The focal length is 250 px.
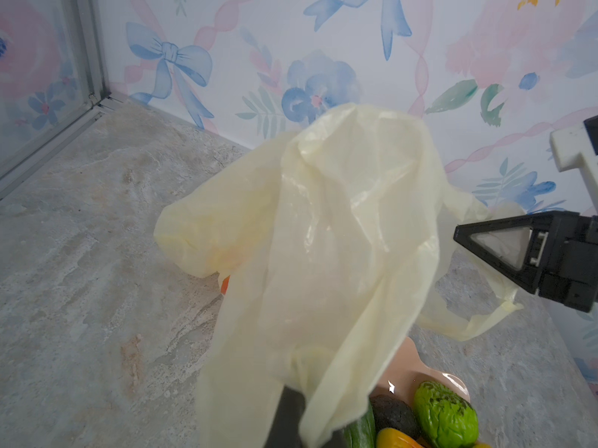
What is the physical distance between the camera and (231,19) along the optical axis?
41.2 cm

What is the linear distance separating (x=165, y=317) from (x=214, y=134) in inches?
13.76

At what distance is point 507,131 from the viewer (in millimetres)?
497

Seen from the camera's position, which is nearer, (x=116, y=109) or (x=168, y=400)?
(x=168, y=400)

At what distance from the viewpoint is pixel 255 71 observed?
0.462 meters

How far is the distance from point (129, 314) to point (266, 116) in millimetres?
397

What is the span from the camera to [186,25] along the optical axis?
42.3 centimetres

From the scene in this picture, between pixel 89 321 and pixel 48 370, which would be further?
pixel 89 321

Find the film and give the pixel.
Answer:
[324,232]

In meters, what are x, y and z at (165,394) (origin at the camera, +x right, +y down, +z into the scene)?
(-0.135, 0.162, 0.257)

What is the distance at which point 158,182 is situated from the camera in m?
0.397

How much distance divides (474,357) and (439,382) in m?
0.167

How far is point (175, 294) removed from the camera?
0.313 metres

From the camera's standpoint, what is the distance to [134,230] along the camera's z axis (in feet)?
1.119

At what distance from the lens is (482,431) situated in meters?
0.356

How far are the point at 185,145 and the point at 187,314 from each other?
290 mm

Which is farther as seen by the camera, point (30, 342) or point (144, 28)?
point (144, 28)

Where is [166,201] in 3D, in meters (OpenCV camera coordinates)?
(-0.197, -0.032, 0.385)
